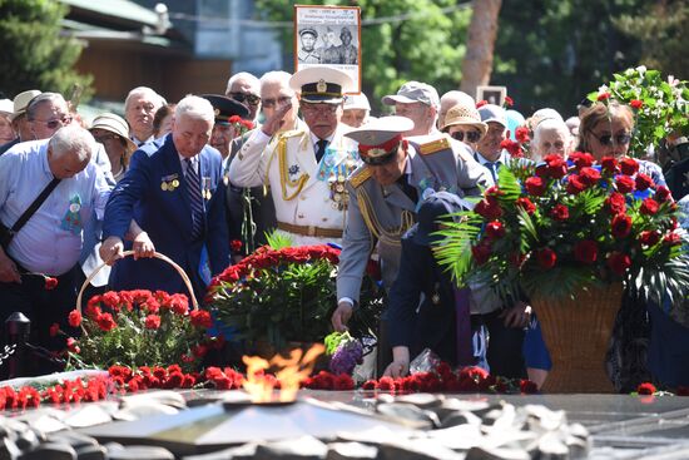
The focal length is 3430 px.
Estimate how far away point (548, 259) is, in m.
14.000
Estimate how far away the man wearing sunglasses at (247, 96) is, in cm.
2370.3
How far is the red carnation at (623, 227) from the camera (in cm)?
1414.8
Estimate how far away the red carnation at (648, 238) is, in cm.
1421.1
